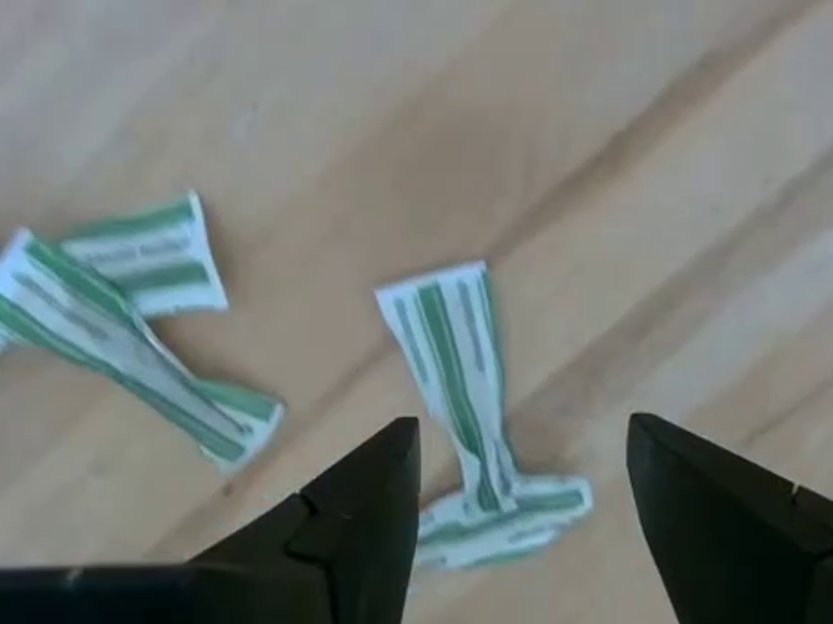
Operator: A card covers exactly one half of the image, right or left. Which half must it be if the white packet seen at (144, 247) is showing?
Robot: right
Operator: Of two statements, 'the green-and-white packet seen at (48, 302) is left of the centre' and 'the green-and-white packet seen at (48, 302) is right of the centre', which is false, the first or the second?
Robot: the second
